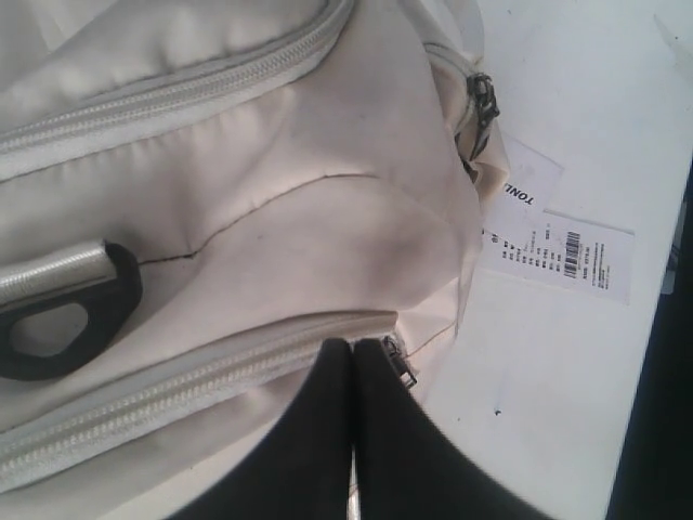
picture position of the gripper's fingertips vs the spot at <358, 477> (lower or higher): Higher.
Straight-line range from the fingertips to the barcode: 27 cm.
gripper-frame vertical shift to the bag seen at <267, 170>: Up by 4 cm.
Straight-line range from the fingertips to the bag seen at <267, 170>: 6 cm.
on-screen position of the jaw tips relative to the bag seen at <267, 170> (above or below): Below.
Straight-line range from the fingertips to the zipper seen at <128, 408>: 5 cm.
